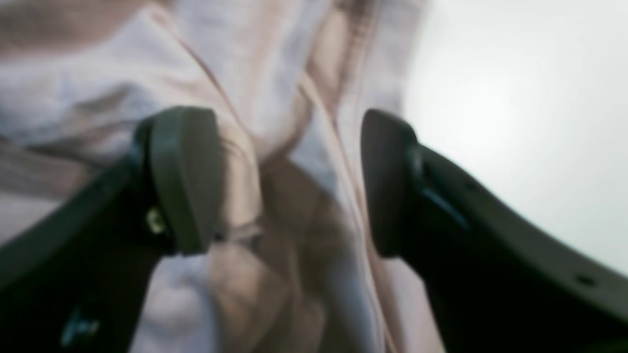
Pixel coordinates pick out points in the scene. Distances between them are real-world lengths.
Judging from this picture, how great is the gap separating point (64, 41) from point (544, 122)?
0.191 meters

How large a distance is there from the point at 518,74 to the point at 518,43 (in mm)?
14

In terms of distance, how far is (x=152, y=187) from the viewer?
0.253ft

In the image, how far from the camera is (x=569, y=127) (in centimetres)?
15.1

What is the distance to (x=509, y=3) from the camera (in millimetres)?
151

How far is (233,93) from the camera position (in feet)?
0.410

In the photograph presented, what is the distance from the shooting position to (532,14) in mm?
152

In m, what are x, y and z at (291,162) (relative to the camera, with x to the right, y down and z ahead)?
(-0.009, -0.005, 0.128)

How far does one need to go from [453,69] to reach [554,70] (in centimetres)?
4.3

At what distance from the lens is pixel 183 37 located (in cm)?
12.6

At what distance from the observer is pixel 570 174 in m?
0.151

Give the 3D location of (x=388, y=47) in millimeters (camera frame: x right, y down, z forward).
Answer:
(28, -50, 135)

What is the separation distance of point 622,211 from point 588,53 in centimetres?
6.7

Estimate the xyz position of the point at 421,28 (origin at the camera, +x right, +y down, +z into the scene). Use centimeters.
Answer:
(4.3, -6.0, 14.3)

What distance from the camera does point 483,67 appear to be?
14.8 cm

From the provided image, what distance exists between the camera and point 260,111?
126 millimetres

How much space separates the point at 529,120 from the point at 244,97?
0.117m

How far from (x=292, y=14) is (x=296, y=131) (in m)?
0.045
